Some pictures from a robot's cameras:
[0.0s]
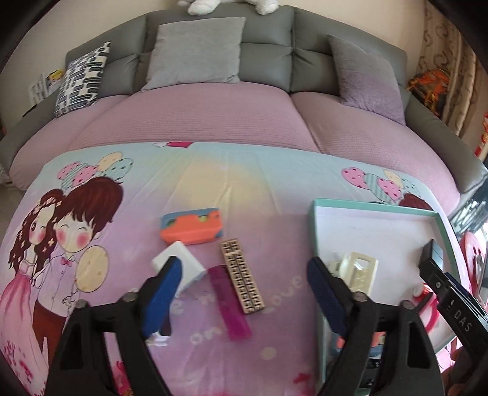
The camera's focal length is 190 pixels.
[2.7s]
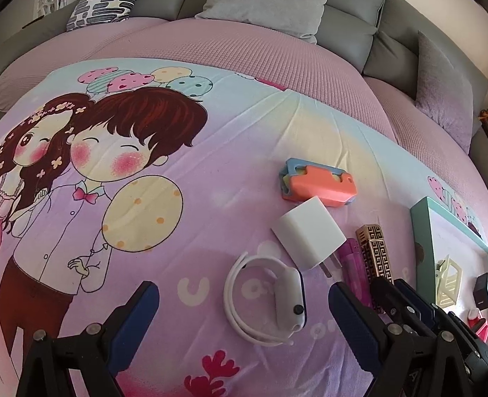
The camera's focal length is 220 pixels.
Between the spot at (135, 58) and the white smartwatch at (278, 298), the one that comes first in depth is the white smartwatch at (278, 298).
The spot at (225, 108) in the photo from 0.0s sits 44 centimetres from the camera.
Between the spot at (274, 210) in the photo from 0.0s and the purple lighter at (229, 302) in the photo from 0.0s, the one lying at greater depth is the spot at (274, 210) in the photo from 0.0s.
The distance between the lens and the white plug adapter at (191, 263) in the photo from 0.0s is 17 centimetres.
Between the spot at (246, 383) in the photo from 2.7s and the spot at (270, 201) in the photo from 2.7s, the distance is 14 centimetres.
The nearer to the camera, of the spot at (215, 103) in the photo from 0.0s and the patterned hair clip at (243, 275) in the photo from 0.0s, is the patterned hair clip at (243, 275) in the photo from 0.0s.
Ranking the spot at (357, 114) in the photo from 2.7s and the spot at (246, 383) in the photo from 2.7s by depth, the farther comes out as the spot at (357, 114) in the photo from 2.7s.
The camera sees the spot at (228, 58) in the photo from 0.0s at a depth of 56 centimetres.
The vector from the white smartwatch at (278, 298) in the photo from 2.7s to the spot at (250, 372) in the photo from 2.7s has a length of 5 centimetres.
